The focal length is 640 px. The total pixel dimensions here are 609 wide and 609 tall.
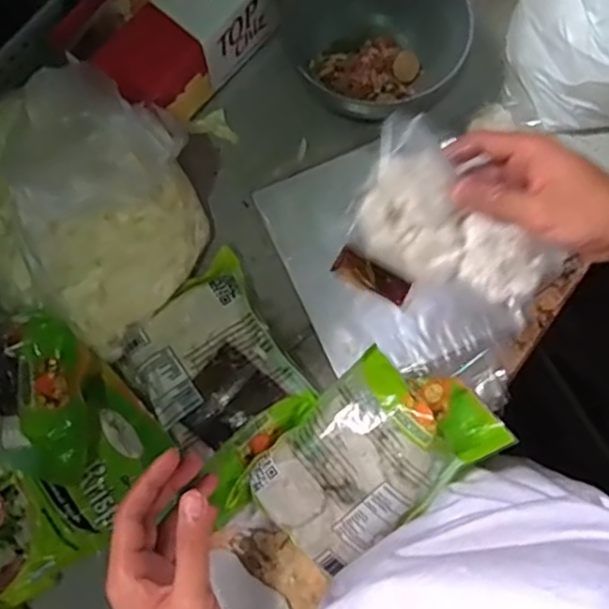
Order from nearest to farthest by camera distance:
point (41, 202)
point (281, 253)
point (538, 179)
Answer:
point (538, 179)
point (41, 202)
point (281, 253)

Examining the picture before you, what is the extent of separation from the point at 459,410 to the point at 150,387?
250mm

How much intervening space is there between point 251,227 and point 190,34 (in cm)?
17.1

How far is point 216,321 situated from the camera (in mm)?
535

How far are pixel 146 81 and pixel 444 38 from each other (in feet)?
0.879

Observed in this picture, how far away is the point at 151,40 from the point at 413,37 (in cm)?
23.5

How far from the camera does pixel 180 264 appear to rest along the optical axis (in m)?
0.531

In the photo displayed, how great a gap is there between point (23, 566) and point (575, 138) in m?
0.590

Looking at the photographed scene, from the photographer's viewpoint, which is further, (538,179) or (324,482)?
(324,482)

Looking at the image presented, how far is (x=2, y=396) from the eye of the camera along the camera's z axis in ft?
1.624

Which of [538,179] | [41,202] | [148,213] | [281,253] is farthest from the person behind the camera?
[281,253]

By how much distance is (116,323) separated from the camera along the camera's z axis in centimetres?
51.7

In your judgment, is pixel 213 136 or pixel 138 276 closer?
pixel 138 276

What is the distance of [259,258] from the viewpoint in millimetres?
582

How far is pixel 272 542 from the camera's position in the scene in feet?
1.720

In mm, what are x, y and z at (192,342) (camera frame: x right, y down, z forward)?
(-92, 31, 528)

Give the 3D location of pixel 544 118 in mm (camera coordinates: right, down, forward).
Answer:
(222, -172, 589)

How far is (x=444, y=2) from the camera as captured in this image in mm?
560

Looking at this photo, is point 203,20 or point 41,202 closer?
point 41,202

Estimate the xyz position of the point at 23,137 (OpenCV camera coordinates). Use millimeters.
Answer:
(-191, -114, 436)

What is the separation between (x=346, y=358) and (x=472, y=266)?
169 millimetres

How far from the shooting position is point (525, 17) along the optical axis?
589 mm

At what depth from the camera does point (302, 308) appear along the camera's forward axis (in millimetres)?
560
